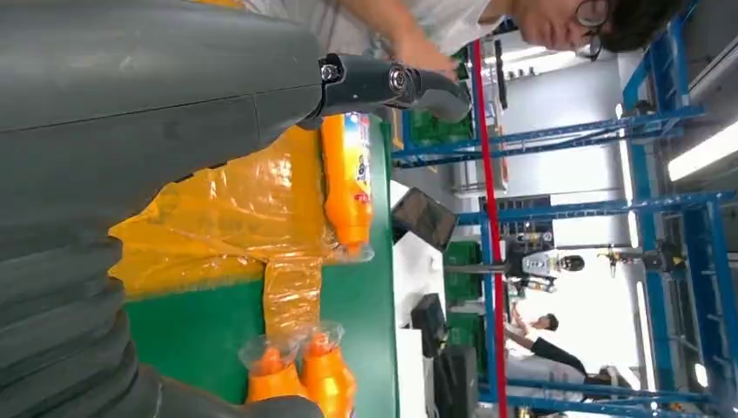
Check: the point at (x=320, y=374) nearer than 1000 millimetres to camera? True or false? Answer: true
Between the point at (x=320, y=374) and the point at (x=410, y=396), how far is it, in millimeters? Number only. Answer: 489
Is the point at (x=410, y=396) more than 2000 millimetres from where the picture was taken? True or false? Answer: false
